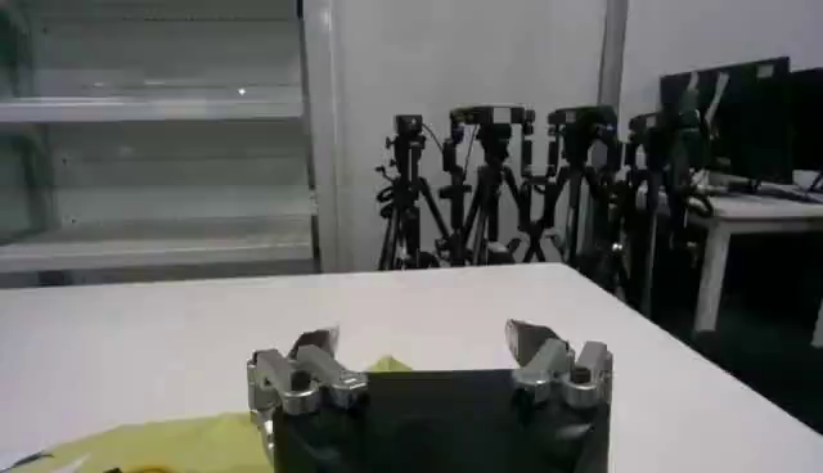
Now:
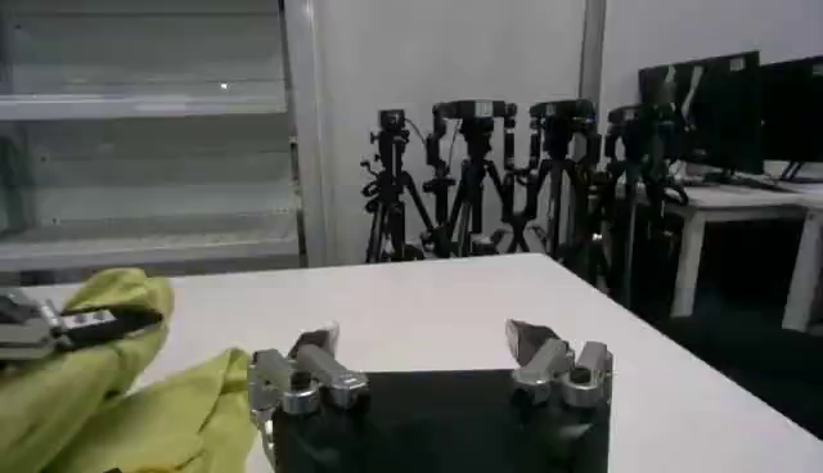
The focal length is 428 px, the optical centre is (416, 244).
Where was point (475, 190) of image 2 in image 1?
[491, 198]
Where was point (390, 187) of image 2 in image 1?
[405, 192]
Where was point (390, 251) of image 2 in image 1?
[404, 257]
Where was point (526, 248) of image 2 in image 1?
[542, 257]
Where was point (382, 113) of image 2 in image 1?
[398, 118]
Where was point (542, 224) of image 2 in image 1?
[559, 232]
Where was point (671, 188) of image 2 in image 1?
[695, 197]
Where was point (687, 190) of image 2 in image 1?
[711, 200]
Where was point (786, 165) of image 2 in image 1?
[816, 175]
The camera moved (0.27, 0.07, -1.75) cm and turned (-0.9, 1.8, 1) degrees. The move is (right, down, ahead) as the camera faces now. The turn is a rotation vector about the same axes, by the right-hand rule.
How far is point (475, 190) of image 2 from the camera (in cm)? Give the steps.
Same point in image 1: (491, 198)
Lens distortion: small
With the camera's turn undone = (491, 198) rotated by (0.9, -1.8, -1) degrees = (476, 190)
Shift in x = 476 - 475 = 1 px, too small to triangulate
Depth ≈ 131.0 cm
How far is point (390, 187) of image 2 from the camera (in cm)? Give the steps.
Same point in image 1: (405, 192)
Lens distortion: small
With the camera's turn undone = (405, 192) rotated by (0.9, -1.8, -1) degrees = (391, 185)
Shift in y = 185 - 187 = -2 px, too small to triangulate
Depth ≈ 116.7 cm
